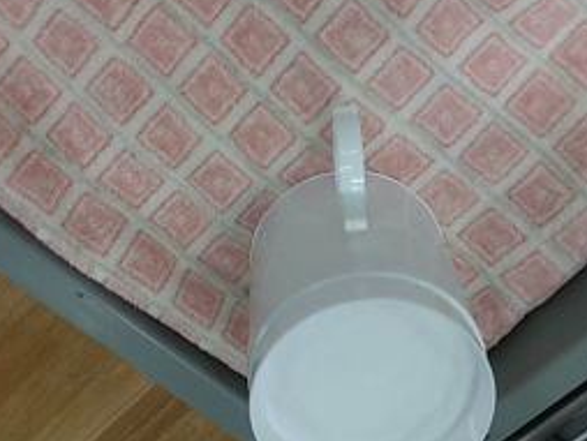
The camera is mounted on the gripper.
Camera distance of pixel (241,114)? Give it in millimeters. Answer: About 237 mm
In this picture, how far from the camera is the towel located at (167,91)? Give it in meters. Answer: About 0.237 m
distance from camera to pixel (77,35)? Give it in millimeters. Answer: About 233 mm
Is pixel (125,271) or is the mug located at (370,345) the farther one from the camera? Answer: Pixel (125,271)
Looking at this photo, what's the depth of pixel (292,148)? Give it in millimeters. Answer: About 238 mm
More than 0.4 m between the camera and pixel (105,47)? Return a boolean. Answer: False
